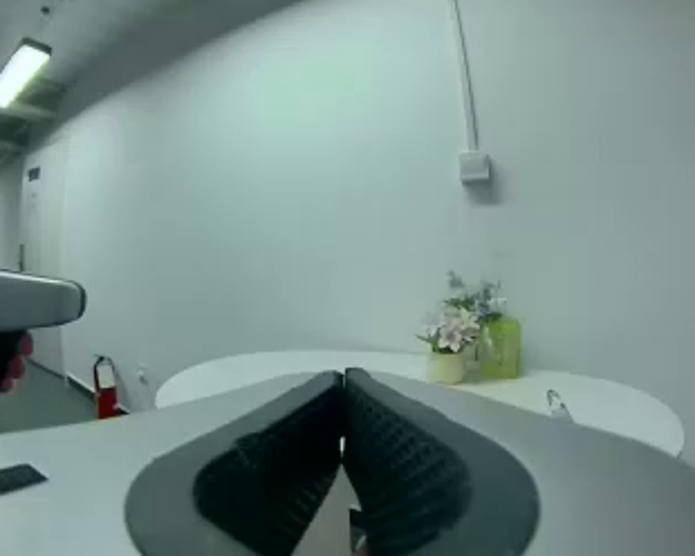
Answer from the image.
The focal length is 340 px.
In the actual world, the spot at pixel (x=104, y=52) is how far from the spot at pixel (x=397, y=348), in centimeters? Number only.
302.5
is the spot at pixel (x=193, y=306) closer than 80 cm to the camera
No.
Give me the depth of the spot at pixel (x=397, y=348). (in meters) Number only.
1.169
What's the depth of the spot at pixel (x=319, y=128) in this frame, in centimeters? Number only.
121.9
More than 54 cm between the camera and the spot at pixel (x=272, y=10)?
Yes.
